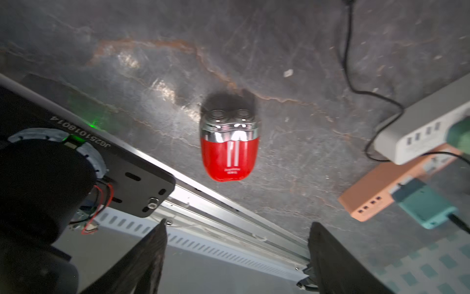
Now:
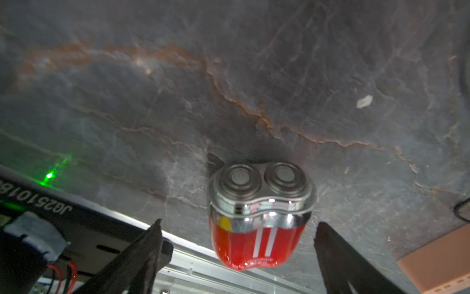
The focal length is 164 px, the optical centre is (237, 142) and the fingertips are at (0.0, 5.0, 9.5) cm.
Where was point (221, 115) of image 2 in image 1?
[206, 80]
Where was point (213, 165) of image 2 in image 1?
[202, 114]
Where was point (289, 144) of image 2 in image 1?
[248, 100]
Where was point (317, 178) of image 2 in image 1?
[268, 125]
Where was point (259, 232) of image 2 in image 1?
[229, 144]
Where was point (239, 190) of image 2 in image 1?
[216, 119]
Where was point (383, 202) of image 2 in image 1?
[315, 144]
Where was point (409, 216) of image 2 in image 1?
[336, 157]
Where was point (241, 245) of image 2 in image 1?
[218, 153]
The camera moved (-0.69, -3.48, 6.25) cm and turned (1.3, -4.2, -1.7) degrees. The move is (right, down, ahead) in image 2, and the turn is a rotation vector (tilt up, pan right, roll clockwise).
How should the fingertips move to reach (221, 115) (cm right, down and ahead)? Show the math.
Match in image 1: (206, 80)
Lens distortion: small, but non-square pixels can throw off triangulation
Depth by eye ≈ 8.1 cm
Right of the camera = (x - centre x) × depth / focal length = (221 - 237) × 8.1 / 164 = -0.8 cm
Down from the camera = (y - centre y) × depth / focal length = (115 - 142) × 8.1 / 164 = -1.3 cm
Offset = (right, down, depth) - fingertips = (-0.8, -1.3, 8.1) - (0.0, 5.0, 9.5) = (-0.8, -6.3, -1.4) cm
Would closing now pinch that exact spot? no
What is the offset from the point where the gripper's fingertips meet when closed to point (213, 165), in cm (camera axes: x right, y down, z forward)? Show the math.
Match in image 1: (202, 114)
Lens distortion: small, but non-square pixels can throw off triangulation
Depth by eye ≈ 9.6 cm
Right of the camera = (x - centre x) × depth / focal length = (213 - 237) × 9.6 / 164 = -1.4 cm
Down from the camera = (y - centre y) × depth / focal length = (165 - 142) × 9.6 / 164 = 1.3 cm
Offset = (right, down, depth) - fingertips = (-1.4, 1.3, 9.6) - (0.0, 5.0, 9.5) = (-1.4, -3.7, 0.1) cm
Would closing now pinch that exact spot? no
